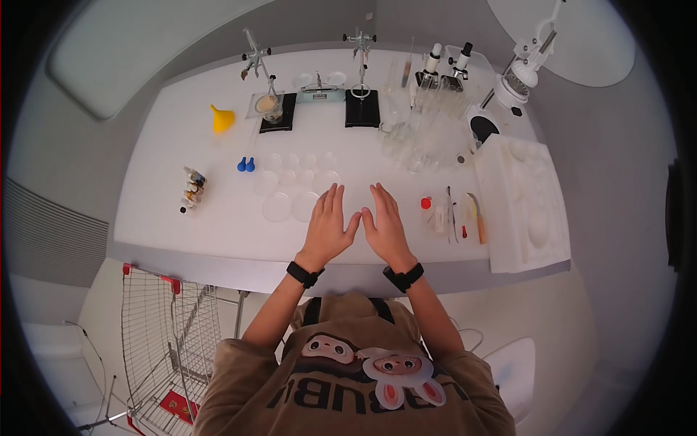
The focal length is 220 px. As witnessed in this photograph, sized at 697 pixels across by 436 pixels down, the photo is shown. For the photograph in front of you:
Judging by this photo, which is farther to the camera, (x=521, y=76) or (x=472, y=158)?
(x=472, y=158)

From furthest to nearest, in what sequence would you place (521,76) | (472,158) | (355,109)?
(355,109), (472,158), (521,76)

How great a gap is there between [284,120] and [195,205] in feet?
1.491

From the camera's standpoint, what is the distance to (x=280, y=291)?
1.266 ft

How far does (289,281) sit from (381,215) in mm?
216

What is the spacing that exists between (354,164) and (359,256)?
0.964 ft

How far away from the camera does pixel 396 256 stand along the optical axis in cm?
41.0

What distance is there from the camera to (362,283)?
2.119ft

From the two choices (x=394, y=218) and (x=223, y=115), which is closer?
(x=394, y=218)

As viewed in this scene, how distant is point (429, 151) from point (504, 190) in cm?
28.3

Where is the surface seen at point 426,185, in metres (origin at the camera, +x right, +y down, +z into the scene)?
(0.269, -0.099, 0.685)

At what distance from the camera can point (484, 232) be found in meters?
0.636

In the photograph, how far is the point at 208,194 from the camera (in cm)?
71.0

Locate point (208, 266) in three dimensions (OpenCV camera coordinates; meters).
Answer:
(-0.490, 0.182, 0.690)

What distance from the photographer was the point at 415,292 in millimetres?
391

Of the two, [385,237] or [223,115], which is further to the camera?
[223,115]

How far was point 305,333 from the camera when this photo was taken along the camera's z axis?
1.251 feet

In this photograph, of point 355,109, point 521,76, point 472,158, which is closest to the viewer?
point 521,76

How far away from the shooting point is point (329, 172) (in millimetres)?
699

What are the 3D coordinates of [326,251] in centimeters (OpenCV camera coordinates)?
(-3.1, 6.6, 41.4)

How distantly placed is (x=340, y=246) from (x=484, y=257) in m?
0.534

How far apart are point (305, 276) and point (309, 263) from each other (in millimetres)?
25

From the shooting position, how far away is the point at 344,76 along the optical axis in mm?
706
